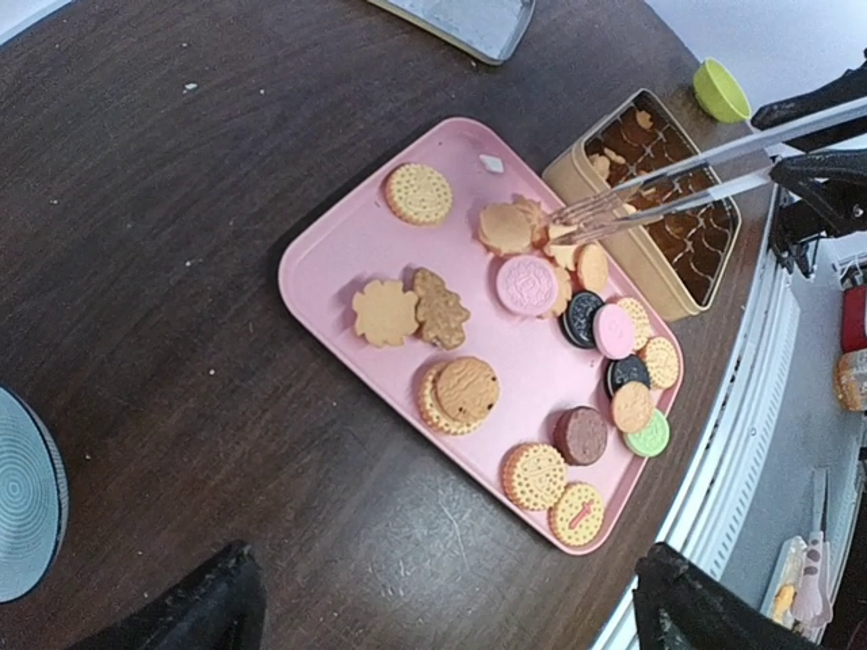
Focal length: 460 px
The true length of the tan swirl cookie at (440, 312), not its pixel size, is 0.048 metres.
